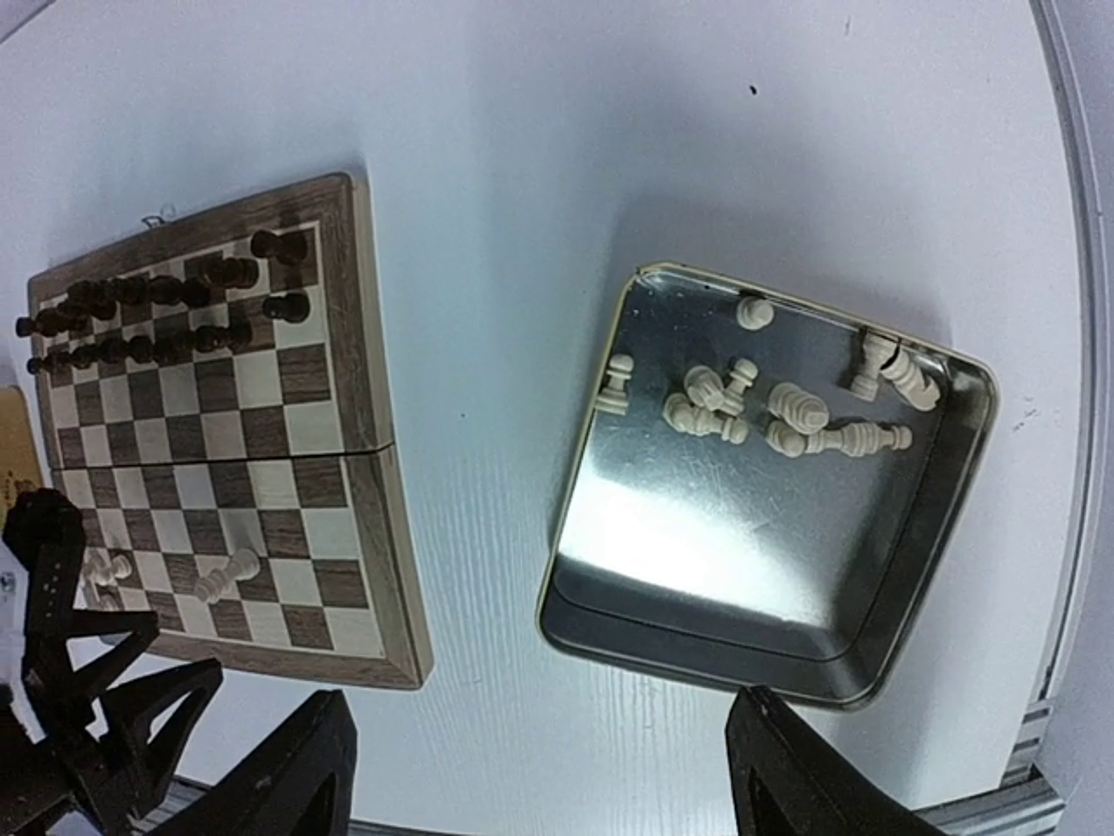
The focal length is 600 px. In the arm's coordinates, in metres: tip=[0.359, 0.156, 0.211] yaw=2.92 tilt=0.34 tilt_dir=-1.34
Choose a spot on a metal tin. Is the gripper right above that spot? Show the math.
Metal tin: at (718, 565)
Where the gripper would land: (606, 457)
Gap right in the image ≈ 0.060 m
Gap up in the image ≈ -0.059 m
Image right, in the arm's axes = (cos(yaw), sin(yaw)) = (cos(2.92), sin(2.92)) = (-0.976, 0.220)
Image up, in the arm's axes = (-sin(yaw), cos(yaw)) = (-0.220, -0.976)
Move = gap right × image right + gap up × image up = 0.060 × (-0.976, 0.220) + (-0.059) × (-0.220, -0.976) = (-0.046, 0.071) m
Goal = tip + move = (0.359, 0.156) + (-0.046, 0.071) = (0.313, 0.227) m
Length of the move = √((-0.046)² + 0.071²) = 0.085 m
Lined up (within 0.02 m)? 0.085 ≥ 0.02, so no
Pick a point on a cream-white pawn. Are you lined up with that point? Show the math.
Cream-white pawn: at (617, 404)
Where the gripper would land: (606, 457)
Gap right in the image ≈ 0.006 m
Gap up in the image ≈ 0.028 m
Image right, in the arm's axes = (cos(yaw), sin(yaw)) = (cos(2.92), sin(2.92)) = (-0.976, 0.220)
Image up, in the arm's axes = (-sin(yaw), cos(yaw)) = (-0.220, -0.976)
Move = gap right × image right + gap up × image up = 0.006 × (-0.976, 0.220) + 0.028 × (-0.220, -0.976) = (-0.012, -0.026) m
Goal = tip + move = (0.359, 0.156) + (-0.012, -0.026) = (0.347, 0.130) m
Length of the move = √((-0.012)² + (-0.026)²) = 0.029 m
Lined up (within 0.02 m)? 0.029 ≥ 0.02, so no
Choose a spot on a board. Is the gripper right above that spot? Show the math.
Board: at (256, 444)
Where the gripper would land: (606, 457)
Gap right in the image ≈ -0.188 m
Gap up in the image ≈ 0.007 m
Image right, in the arm's axes = (cos(yaw), sin(yaw)) = (cos(2.92), sin(2.92)) = (-0.976, 0.220)
Image up, in the arm's axes = (-sin(yaw), cos(yaw)) = (-0.220, -0.976)
Move = gap right × image right + gap up × image up = -0.188 × (-0.976, 0.220) + 0.007 × (-0.220, -0.976) = (0.182, -0.048) m
Goal = tip + move = (0.359, 0.156) + (0.182, -0.048) = (0.541, 0.108) m
Length of the move = √(0.182² + (-0.048)²) = 0.188 m
Lined up (within 0.02 m)? 0.188 ≥ 0.02, so no
